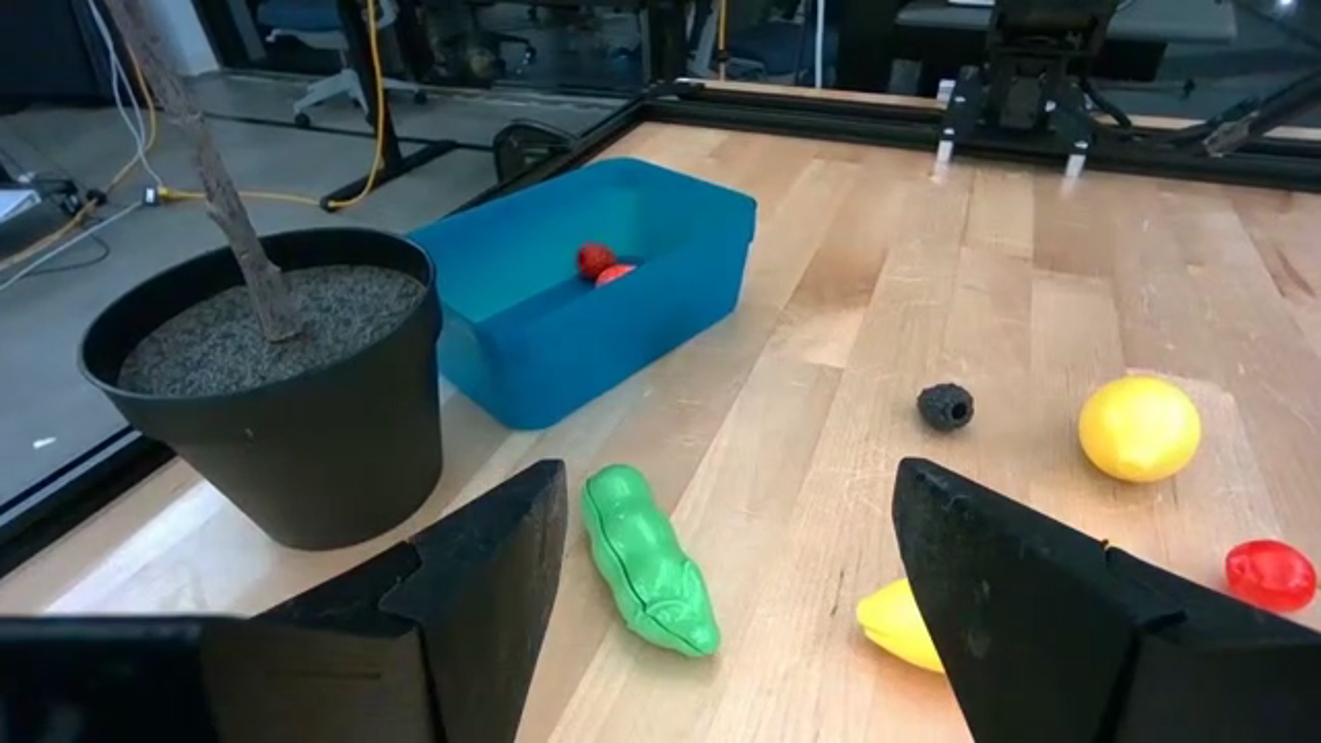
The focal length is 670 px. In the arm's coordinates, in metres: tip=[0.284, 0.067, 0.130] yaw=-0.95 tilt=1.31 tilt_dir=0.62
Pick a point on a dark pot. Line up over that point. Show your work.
Dark pot: pixel (283, 391)
Going straight down, the gripper lands: below the image
Gap right in the image ≈ -0.130 m
Gap up in the image ≈ 0.091 m
Image right, in the arm's axes = (cos(yaw), sin(yaw)) = (cos(-0.95), sin(-0.95)) = (0.582, -0.813)
Image up, in the arm's axes = (-sin(yaw), cos(yaw)) = (0.813, 0.582)
Move = gap right * image right + gap up * image up = -0.130 * (0.582, -0.813) + 0.091 * (0.813, 0.582) = (-0.002, 0.159) m
Goal = tip + move = (0.284, 0.067) + (-0.002, 0.159) = (0.282, 0.226) m
Length of the move = sqrt((-0.002)^2 + 0.159^2) = 0.159 m
Lined up before the move (within 0.02 m)? 0.159 >= 0.02, so no
